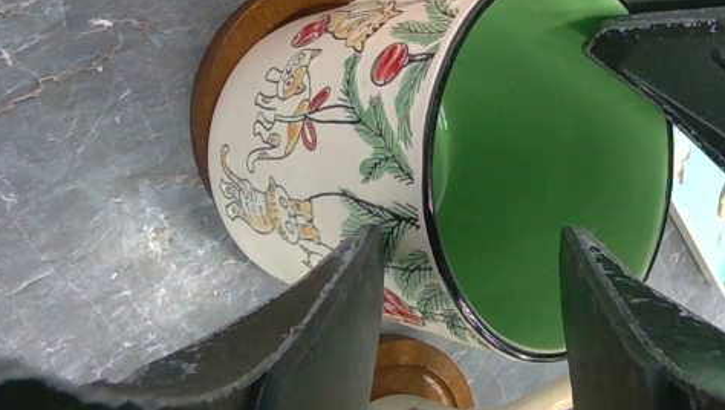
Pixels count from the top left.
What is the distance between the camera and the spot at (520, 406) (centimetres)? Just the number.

26.4

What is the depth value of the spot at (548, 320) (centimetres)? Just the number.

16.9

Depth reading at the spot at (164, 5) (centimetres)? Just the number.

22.3

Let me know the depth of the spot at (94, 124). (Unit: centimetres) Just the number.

21.7

